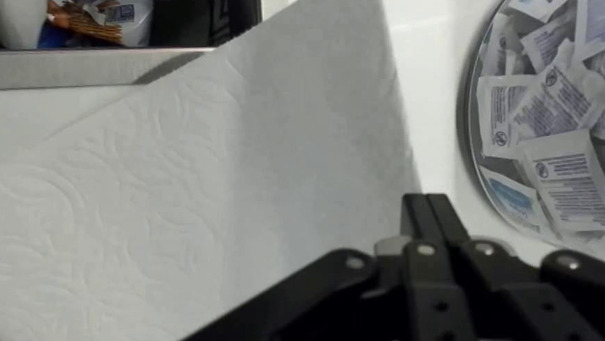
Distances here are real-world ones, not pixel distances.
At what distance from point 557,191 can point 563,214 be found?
0.62 inches

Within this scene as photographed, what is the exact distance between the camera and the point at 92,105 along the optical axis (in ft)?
0.89

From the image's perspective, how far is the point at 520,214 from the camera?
0.34 meters

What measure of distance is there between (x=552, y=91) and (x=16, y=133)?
11.26 inches

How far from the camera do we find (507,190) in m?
0.33

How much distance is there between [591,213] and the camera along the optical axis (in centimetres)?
27.5

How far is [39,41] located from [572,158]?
0.37 m

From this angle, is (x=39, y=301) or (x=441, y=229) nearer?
(x=441, y=229)

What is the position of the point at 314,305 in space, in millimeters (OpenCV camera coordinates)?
(3, 28, 103)

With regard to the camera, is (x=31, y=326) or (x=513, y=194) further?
(x=513, y=194)

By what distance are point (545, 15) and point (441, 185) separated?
130mm

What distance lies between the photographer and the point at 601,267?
11.5cm

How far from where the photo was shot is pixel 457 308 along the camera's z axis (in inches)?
3.72

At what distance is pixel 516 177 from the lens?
317 millimetres

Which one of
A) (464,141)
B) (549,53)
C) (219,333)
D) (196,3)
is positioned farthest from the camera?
(196,3)

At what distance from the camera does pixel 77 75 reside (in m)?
0.26

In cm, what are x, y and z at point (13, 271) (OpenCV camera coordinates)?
(-14.0, 4.9, 25.6)

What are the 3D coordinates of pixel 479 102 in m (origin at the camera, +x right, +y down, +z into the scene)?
(0.120, -0.046, 0.338)

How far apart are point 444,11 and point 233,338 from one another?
302 mm

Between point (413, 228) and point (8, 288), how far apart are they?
21.3 centimetres

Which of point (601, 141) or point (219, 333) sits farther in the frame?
point (601, 141)

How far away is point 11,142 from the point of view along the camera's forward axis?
26.1 centimetres

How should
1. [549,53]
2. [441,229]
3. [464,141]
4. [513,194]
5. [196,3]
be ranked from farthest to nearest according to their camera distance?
[196,3], [464,141], [513,194], [549,53], [441,229]
